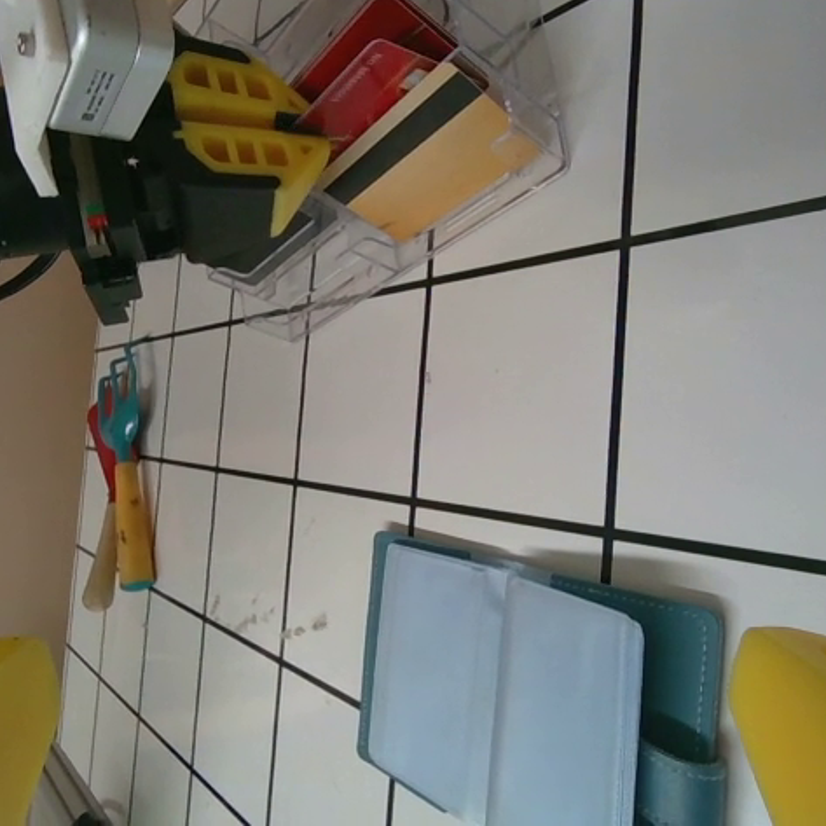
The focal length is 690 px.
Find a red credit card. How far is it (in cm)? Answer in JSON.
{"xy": [386, 70], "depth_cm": 25.0}
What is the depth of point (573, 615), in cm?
21.8
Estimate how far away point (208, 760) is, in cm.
43.7
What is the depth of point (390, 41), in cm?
24.4
